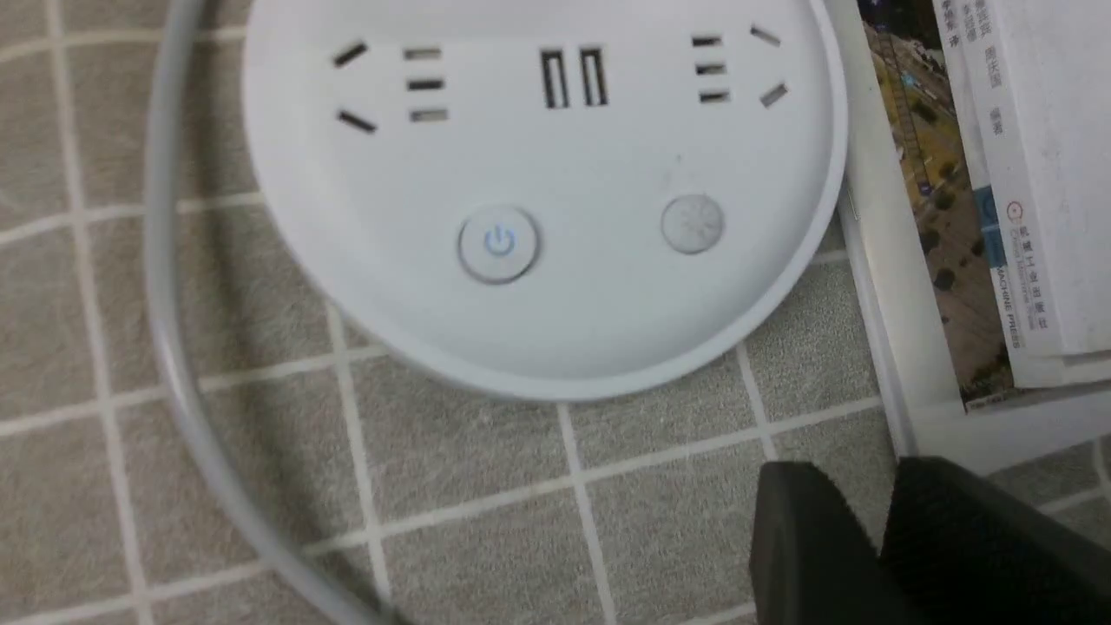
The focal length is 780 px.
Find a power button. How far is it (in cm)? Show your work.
Position in the image: (498, 244)
Opposite edges: (459, 257), (535, 233)
Apparent size = √((535 − 459)² + (257 − 233)²) = 80 px
Real size ≈ 1.7 cm
Distance = focal length × real size / apparent size = 780 × 1.7 / 80 = 16.6 cm
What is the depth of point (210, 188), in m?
0.18
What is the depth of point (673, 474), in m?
0.19
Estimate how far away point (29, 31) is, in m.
0.17
